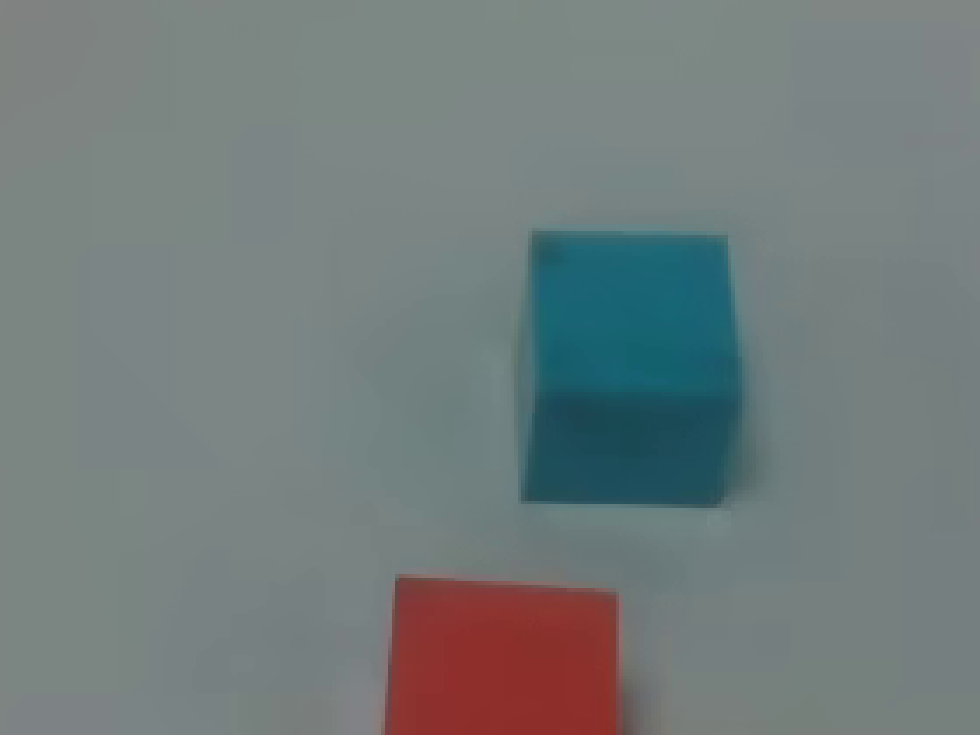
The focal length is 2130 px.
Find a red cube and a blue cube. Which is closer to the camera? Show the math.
Red cube: pixel (498, 726), depth ~ 36.2 cm
Blue cube: pixel (635, 362), depth ~ 41.0 cm
Depths: 36.2 < 41.0
Closer: red cube
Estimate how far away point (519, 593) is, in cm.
37.6
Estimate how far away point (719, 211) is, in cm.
49.4
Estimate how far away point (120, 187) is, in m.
0.483
